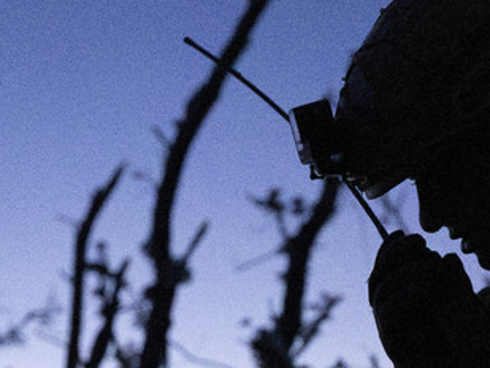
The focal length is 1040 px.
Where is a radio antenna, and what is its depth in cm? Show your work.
Location: (289, 121)
Opposite edges: (184, 37), (386, 229)
Apparent size = √((386 - 184)² + (229 - 37)²) = 279 px
Actual size ≈ 25.3 cm
Distance from the camera = focal length · actual size / apparent size = 1040 · 25.3 / 279 = 94.3 cm
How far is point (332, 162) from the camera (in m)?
0.922
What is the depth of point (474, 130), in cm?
85.2
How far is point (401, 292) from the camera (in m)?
0.793
